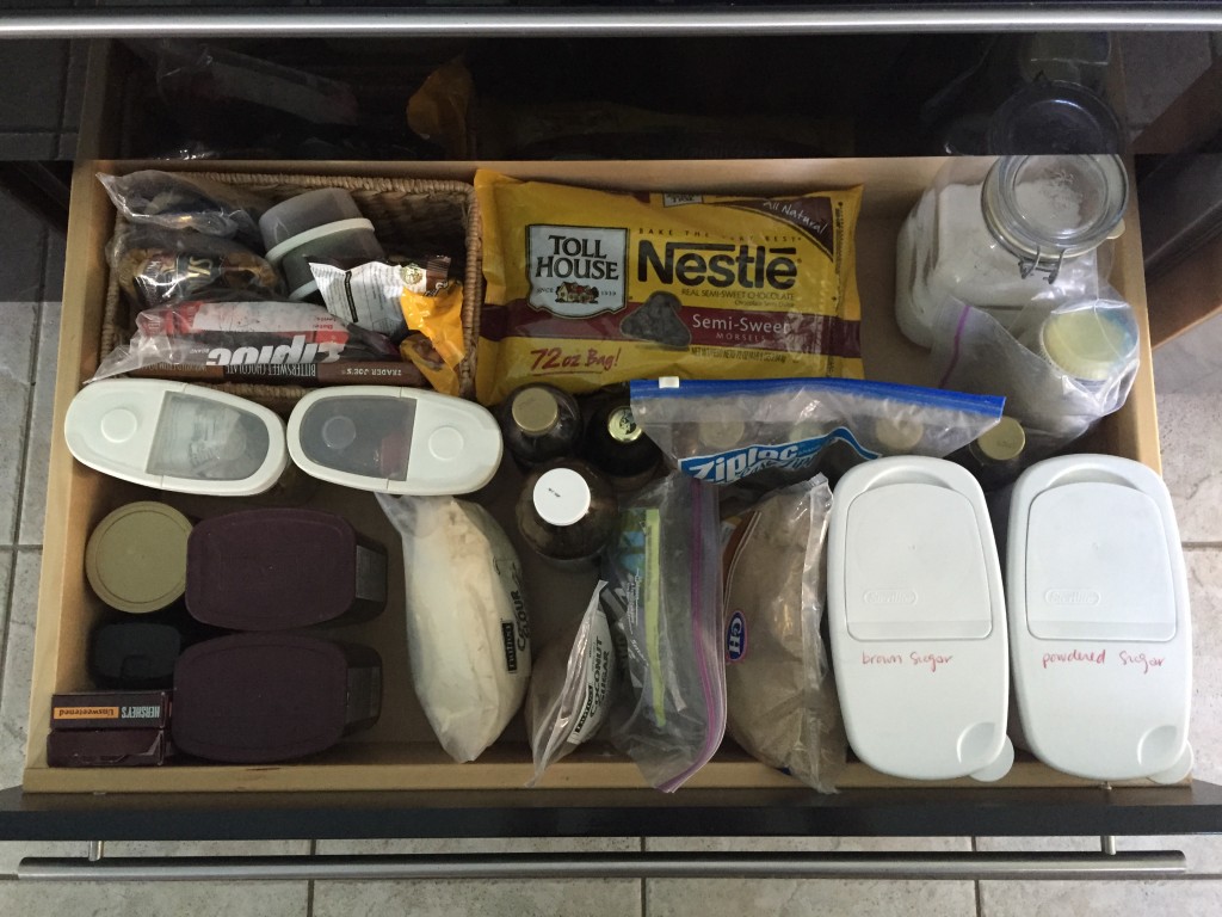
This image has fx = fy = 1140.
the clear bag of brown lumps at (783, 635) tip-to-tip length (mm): 197
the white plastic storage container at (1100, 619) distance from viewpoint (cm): 75.2
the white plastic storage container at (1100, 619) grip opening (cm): 11.7
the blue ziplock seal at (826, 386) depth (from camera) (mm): 811
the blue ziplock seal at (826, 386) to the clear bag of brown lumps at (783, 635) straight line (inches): 7.1
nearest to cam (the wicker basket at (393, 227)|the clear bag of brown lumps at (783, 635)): clear bag of brown lumps
